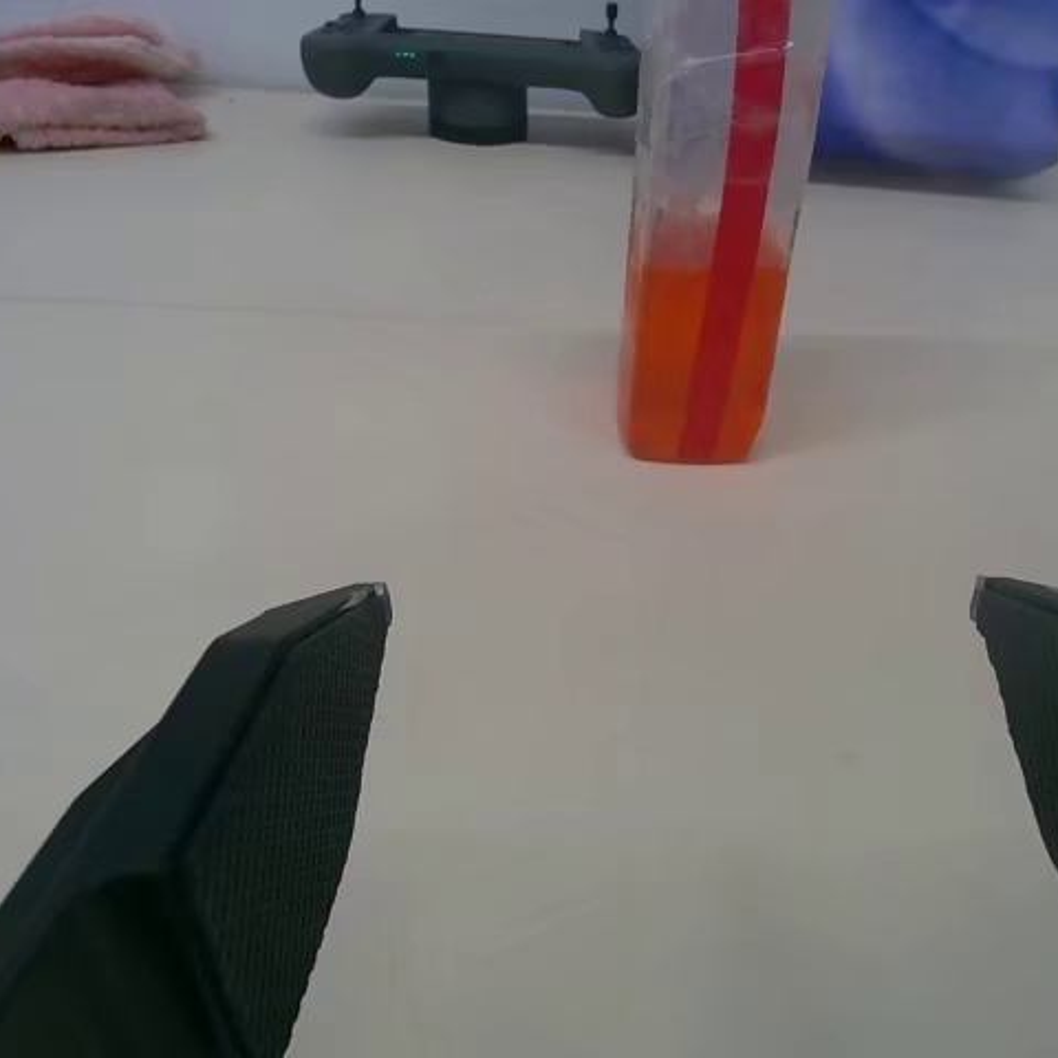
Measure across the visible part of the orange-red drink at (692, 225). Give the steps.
True size ~ 4.3 cm
Opposite edges: (632, 219), (794, 237)
Size in pixels = sqrt((794 - 632)**2 + (237 - 219)**2) = 163 px
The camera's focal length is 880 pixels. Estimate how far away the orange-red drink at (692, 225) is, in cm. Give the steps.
Depth = focal length * true size / size in pixels = 880 * 4.3 / 163 = 23.2 cm
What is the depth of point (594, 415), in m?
0.286
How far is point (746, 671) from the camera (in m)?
0.196
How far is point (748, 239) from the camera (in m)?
0.227
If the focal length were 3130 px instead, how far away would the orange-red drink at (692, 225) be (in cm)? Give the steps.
Depth = focal length * true size / size in pixels = 3130 * 4.3 / 163 = 82.6 cm
